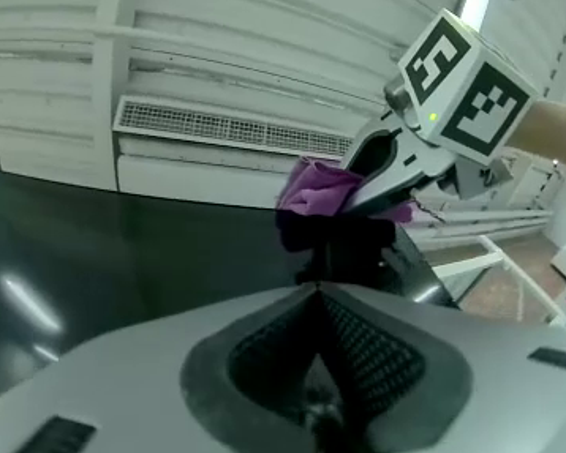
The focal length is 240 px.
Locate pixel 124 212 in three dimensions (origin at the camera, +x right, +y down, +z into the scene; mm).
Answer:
(-123, -6, 172)

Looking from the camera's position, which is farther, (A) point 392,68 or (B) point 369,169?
(A) point 392,68

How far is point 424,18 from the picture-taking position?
937mm

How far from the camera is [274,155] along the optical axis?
46.39 inches

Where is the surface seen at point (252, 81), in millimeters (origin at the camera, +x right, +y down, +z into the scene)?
(-185, -769, 1123)

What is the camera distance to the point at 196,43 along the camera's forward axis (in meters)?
0.76

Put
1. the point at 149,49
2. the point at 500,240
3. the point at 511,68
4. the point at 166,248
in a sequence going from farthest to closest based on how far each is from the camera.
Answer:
the point at 500,240
the point at 149,49
the point at 166,248
the point at 511,68

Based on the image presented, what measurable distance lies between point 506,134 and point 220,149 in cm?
113.6

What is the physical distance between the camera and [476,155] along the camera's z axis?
12.7 centimetres

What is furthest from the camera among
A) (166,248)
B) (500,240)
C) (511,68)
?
(500,240)

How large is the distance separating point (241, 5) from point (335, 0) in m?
0.51

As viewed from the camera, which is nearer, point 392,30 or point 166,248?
point 166,248

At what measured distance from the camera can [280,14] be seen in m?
0.90

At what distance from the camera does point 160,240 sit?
164 millimetres

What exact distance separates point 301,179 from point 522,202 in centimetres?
447.5

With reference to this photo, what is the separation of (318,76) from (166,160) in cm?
93.4

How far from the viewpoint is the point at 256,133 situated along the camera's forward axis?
42.94 inches

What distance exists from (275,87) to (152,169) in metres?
0.78

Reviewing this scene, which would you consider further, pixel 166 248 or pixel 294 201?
pixel 294 201

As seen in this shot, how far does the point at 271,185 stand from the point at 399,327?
1172 mm

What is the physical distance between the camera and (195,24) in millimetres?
880

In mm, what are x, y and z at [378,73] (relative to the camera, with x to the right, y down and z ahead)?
(583, -927, 1181)

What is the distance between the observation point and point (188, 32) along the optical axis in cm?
90.4
